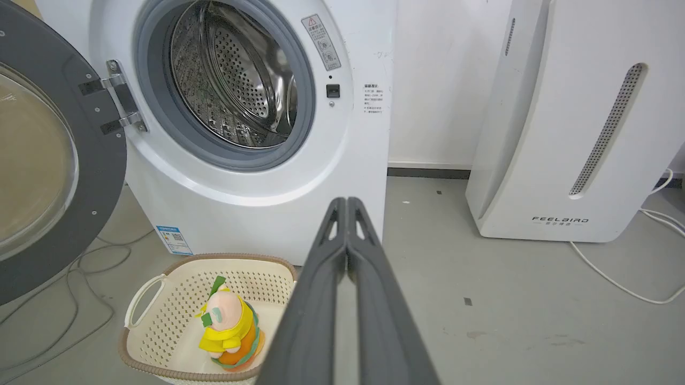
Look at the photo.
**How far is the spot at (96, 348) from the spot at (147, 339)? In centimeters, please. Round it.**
23 cm

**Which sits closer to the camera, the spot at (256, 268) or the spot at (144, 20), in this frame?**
The spot at (144, 20)

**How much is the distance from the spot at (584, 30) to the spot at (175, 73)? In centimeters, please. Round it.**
78 cm

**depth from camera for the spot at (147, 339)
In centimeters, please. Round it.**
48 cm

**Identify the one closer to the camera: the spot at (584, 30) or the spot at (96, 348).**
The spot at (584, 30)

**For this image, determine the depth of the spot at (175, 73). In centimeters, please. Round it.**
55 cm

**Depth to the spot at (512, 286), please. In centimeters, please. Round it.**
65 cm

